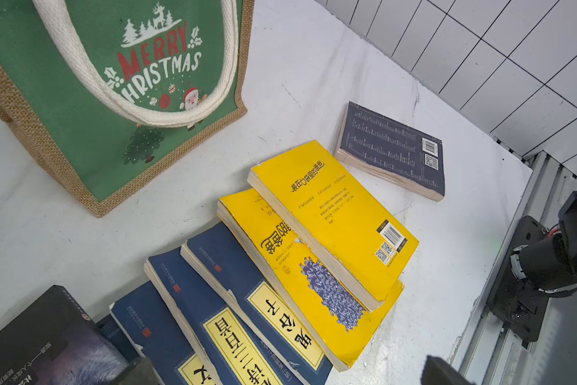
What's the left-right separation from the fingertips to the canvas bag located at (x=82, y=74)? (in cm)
12.6 centimetres left, more or less.

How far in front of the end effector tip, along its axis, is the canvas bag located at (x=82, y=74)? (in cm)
About 12.9 centimetres along the axis.

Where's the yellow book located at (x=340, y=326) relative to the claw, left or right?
Right, judging by the image.

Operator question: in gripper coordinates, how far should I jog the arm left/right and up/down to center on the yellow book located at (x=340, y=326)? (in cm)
You'd move 5.9 centimetres right and 13.4 centimetres down.

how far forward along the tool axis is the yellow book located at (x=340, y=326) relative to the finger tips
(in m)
I'd say 0.140 metres.

